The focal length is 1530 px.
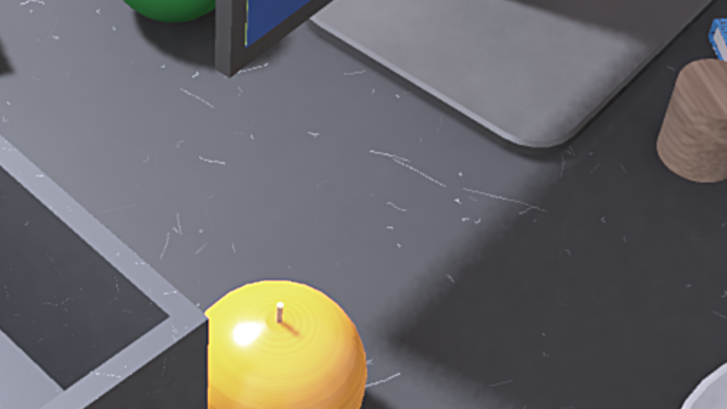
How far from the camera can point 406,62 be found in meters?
0.78

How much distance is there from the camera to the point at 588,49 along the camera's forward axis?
31.62 inches

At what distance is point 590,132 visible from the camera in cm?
77.6

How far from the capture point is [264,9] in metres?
0.61

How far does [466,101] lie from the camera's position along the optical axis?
30.28 inches

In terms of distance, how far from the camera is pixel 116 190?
72.4cm

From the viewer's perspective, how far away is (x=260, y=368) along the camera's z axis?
58.6cm

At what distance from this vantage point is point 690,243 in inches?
28.81

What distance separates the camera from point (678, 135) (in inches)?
29.42
